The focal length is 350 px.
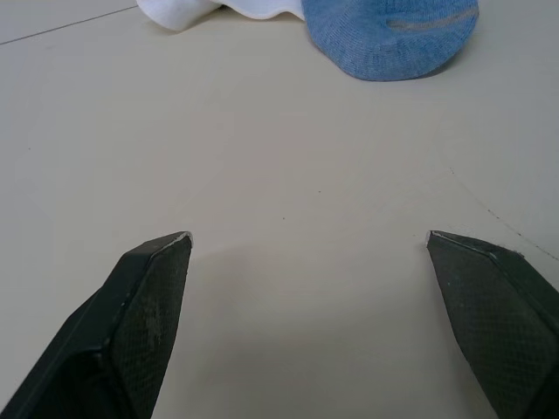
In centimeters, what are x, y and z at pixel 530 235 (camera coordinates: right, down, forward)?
(7.8, 0.9, 10.7)

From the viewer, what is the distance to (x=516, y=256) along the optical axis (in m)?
0.071

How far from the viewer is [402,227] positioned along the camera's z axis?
11.5 centimetres

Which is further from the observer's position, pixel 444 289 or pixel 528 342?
pixel 444 289

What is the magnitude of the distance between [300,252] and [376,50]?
104 mm

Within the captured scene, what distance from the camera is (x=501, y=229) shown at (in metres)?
0.110

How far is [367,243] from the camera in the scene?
11.3cm

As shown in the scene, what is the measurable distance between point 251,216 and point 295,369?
0.056 m

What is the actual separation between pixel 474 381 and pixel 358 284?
3.7 cm

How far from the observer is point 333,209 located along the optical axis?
12.3 cm

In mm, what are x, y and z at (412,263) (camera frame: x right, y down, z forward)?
(41, 18, 107)

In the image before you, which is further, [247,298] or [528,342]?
[247,298]

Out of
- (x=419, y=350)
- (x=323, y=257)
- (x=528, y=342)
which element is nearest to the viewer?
(x=528, y=342)

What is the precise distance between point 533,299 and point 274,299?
65 millimetres

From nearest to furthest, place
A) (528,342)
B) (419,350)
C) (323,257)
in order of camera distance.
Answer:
(528,342) < (419,350) < (323,257)

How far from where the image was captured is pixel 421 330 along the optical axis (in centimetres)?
9.3

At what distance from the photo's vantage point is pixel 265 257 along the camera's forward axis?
115 millimetres

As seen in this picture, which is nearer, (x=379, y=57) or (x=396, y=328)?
(x=396, y=328)

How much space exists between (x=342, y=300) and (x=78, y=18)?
1.031 ft

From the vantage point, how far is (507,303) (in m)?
0.065

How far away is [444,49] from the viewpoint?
15.6 cm

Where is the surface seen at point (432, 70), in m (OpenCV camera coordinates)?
(0.070, -0.062, 0.158)

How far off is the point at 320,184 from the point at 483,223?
56 millimetres
